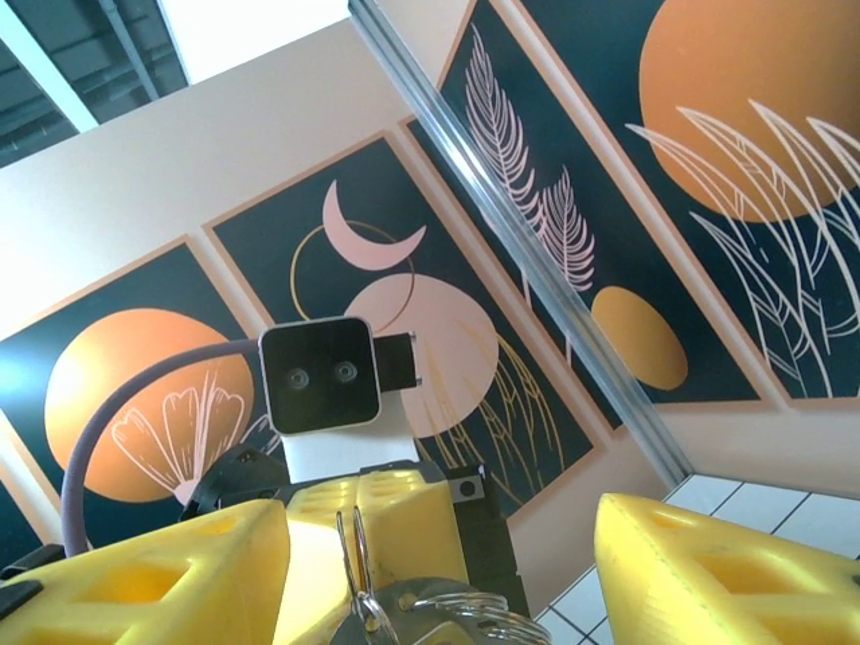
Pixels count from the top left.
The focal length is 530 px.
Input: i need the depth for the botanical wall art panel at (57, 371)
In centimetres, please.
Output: 70.3
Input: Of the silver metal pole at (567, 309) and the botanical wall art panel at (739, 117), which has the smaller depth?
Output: botanical wall art panel
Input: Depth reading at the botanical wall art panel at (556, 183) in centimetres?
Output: 73.8
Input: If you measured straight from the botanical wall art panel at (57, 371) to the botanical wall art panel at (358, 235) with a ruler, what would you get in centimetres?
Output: 45.4
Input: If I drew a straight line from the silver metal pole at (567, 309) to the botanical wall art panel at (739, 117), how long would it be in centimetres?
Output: 42.3
